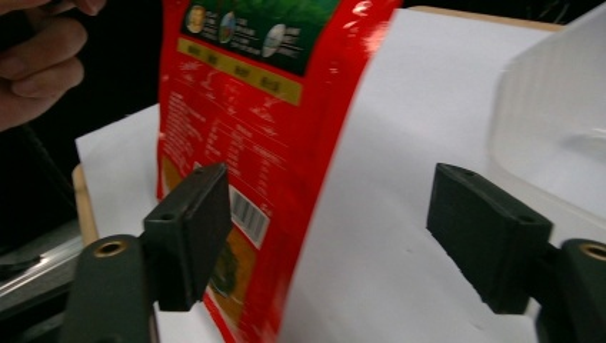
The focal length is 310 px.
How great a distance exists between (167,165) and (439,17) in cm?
42.7

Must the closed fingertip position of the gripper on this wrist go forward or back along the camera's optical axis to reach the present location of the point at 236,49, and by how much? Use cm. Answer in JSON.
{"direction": "forward", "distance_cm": 3.1}

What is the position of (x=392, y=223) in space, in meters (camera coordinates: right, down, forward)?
(0.058, 0.034, 0.202)

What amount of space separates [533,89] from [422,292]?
0.127 metres

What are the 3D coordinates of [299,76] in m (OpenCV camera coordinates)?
(-0.001, -0.036, 0.118)

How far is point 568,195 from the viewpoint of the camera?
0.192 meters

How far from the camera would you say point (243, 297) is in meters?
0.142

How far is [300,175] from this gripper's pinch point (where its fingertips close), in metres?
0.011

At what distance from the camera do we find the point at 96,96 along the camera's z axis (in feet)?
2.814

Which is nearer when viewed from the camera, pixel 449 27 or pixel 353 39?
pixel 353 39

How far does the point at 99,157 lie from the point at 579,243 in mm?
373

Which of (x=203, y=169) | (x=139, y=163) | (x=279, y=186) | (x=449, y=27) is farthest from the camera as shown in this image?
(x=449, y=27)

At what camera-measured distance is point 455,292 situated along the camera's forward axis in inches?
6.42

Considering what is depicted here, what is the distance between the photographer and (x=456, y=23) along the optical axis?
414 mm

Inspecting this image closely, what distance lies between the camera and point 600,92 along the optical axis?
0.673 ft

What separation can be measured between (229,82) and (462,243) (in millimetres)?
119

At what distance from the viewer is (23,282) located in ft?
3.289

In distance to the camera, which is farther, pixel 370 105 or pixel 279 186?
pixel 370 105

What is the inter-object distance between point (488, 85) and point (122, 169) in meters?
0.361

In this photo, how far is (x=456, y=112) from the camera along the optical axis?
274 mm

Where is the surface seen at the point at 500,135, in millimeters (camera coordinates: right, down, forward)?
(110, -20, 170)

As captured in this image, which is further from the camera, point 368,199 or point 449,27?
point 449,27

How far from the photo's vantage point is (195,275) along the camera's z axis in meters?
0.071

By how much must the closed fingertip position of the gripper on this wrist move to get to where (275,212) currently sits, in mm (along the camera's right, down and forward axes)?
(-20, 10, 13)

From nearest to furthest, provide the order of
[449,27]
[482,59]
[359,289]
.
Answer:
[359,289]
[482,59]
[449,27]

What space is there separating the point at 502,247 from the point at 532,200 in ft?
0.325

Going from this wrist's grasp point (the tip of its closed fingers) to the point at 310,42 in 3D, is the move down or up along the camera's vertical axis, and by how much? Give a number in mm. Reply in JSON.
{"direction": "up", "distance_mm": 54}
